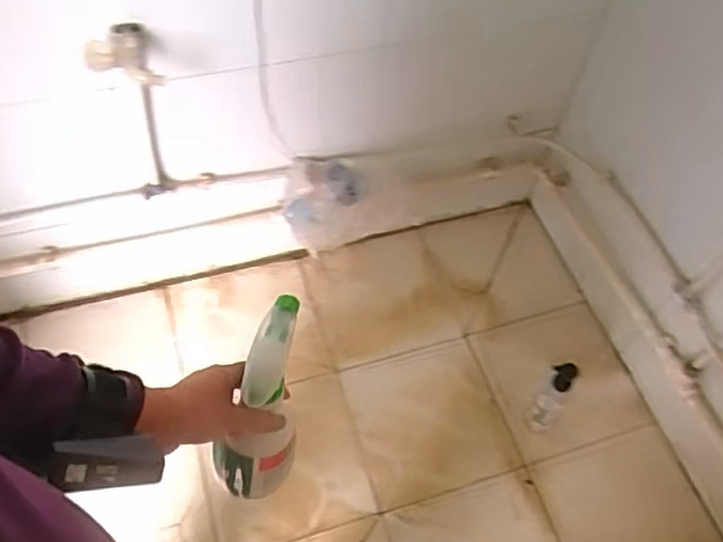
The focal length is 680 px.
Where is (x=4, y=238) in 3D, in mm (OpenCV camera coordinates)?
(-667, -61, 1263)

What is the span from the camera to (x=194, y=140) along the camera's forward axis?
47.68 inches

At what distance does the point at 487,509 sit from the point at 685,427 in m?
0.403

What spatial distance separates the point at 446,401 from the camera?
1426 mm

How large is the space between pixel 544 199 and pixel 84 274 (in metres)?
1.030

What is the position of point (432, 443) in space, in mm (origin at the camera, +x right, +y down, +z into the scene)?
(144, 351, 1369)

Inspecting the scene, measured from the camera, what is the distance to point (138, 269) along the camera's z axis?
144.2 centimetres

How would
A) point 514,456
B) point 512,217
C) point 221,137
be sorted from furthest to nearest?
point 512,217 > point 514,456 > point 221,137

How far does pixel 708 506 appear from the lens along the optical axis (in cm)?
126.9

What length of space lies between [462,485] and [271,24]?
0.933 metres

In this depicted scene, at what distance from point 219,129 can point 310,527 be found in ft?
2.472

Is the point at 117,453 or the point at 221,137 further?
the point at 221,137

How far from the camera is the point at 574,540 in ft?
4.215

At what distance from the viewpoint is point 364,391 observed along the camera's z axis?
1430 millimetres

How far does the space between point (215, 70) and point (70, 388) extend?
0.784 m

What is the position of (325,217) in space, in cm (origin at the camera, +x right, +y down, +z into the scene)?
(-7.3, -10.9, 138.2)

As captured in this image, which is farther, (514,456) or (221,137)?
(514,456)

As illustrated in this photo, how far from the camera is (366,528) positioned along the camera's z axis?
126.9 centimetres

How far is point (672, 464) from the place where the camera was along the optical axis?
1.378 metres

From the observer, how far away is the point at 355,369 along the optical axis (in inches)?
57.40

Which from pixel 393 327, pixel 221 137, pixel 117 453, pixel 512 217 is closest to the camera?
pixel 117 453

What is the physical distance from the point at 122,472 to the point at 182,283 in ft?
3.704

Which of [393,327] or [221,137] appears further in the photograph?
[393,327]
